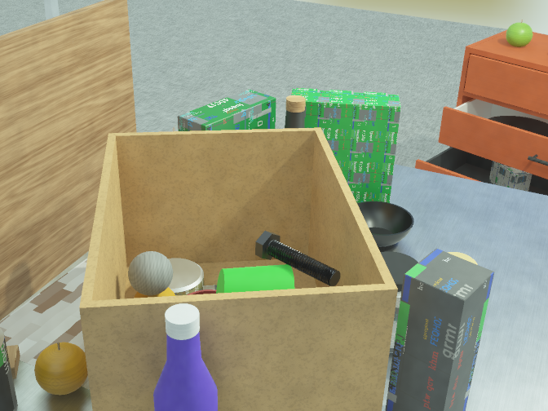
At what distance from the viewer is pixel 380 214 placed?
1.231 meters

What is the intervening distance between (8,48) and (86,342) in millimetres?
772

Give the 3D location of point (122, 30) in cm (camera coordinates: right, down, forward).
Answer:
(-32.7, -37.8, 157.1)

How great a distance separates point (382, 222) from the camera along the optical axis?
1.228m

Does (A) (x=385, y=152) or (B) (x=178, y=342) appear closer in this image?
(B) (x=178, y=342)

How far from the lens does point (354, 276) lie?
0.833m

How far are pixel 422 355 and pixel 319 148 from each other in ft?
1.173

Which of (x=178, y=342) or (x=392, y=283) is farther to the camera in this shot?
(x=392, y=283)

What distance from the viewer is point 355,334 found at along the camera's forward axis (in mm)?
720

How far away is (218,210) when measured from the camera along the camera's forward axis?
1079 millimetres

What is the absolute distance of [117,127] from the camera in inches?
64.36

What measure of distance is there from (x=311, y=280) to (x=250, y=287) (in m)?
0.291

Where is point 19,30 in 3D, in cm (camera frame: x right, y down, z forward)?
(-45.6, -31.4, 130.8)

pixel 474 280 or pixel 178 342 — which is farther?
pixel 474 280

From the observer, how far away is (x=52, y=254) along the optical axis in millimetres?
1518

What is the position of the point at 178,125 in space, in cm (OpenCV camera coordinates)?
(-14.3, -12.0, 109.1)

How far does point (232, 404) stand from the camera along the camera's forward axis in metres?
0.744

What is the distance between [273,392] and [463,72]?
1716mm

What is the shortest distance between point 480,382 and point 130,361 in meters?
0.454

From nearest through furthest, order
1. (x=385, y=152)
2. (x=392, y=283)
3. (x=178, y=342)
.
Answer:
(x=178, y=342), (x=392, y=283), (x=385, y=152)

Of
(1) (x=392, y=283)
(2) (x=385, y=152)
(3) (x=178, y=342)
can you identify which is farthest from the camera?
(2) (x=385, y=152)

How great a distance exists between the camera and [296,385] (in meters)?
0.743

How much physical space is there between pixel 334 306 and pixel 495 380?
1.080 ft
